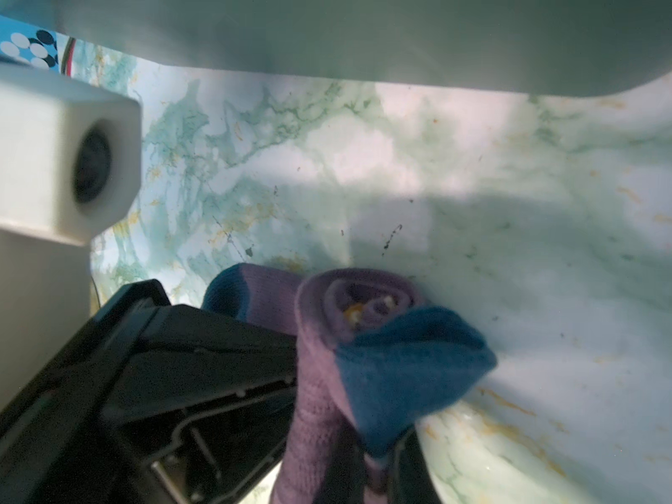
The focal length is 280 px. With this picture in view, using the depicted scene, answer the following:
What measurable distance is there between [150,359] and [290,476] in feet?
0.183

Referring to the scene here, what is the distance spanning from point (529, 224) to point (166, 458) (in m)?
0.128

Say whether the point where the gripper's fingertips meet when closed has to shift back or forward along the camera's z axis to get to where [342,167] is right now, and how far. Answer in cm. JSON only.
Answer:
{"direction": "forward", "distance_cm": 2.9}

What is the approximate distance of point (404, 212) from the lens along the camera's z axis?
4.19 inches

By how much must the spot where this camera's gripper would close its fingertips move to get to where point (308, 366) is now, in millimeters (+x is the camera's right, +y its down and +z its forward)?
(-18, -16, -8)

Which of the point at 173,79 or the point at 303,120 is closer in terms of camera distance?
the point at 303,120

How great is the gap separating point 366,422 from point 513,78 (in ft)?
0.314

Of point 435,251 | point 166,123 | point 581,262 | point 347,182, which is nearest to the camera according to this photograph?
point 581,262

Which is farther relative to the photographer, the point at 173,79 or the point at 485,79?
the point at 173,79

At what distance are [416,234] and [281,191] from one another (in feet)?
0.262

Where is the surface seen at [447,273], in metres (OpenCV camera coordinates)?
(0.041, 0.007, 0.098)

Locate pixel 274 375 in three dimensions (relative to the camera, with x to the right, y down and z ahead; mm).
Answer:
(-20, 39, 98)

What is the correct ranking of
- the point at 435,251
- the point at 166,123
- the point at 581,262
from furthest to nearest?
the point at 166,123 > the point at 435,251 > the point at 581,262

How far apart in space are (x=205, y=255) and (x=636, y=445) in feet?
0.760

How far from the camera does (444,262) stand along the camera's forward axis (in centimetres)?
9.8

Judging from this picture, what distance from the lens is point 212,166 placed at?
0.196 m

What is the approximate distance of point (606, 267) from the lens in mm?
68

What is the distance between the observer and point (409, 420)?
72 mm

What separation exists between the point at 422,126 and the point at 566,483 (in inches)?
4.64

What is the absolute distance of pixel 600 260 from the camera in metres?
0.069

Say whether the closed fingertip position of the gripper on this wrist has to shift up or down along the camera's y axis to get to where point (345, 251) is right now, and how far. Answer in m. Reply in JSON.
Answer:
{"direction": "up", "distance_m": 0.049}

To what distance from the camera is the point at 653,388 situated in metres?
0.065

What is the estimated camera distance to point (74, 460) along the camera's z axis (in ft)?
0.249

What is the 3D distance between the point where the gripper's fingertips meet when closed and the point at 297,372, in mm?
25

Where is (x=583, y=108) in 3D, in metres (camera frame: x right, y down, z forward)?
(0.067, -0.037, 0.068)

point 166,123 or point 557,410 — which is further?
point 166,123

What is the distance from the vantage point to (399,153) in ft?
0.345
